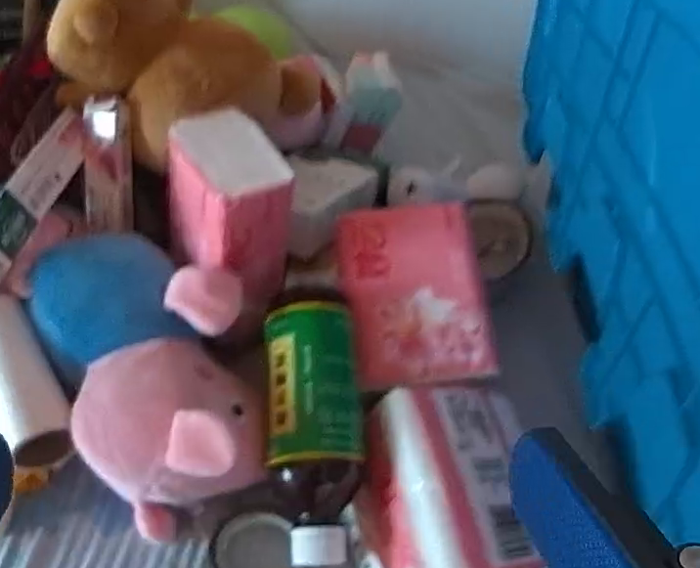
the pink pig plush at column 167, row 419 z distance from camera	27.1 cm
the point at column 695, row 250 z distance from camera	21.6 cm
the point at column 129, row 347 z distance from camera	29.9 cm
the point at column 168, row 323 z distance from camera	31.8 cm
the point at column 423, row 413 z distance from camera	30.1 cm
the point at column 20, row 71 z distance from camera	37.5 cm
